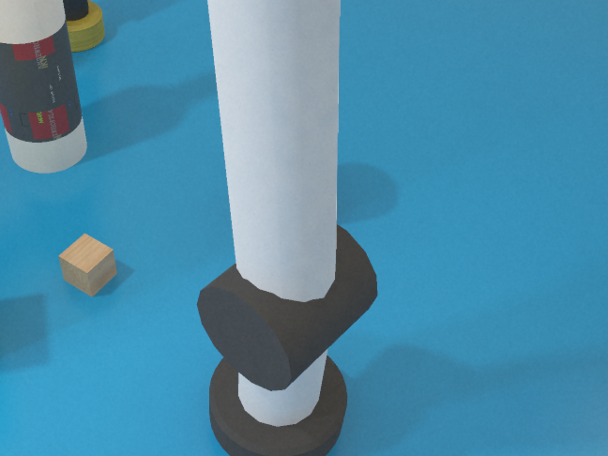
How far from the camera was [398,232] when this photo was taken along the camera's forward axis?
0.742 metres

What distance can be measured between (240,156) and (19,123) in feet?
1.340

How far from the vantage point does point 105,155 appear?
0.784m

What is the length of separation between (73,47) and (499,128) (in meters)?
0.499

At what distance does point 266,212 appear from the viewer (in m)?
0.404

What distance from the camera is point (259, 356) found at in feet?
1.522

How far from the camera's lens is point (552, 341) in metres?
0.667

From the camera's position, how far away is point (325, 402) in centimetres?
56.7

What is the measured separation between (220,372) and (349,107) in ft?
1.308

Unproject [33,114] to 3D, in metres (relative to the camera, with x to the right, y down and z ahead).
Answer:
(-0.251, -0.106, 0.705)

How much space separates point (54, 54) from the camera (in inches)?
26.66

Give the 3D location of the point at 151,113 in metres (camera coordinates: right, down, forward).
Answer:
(-0.167, -0.126, 0.836)

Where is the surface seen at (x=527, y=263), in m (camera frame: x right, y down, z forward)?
(0.210, 0.033, 0.728)

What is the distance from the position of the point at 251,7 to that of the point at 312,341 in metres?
0.208

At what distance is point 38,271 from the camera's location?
0.673 m

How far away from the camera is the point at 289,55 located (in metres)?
0.342
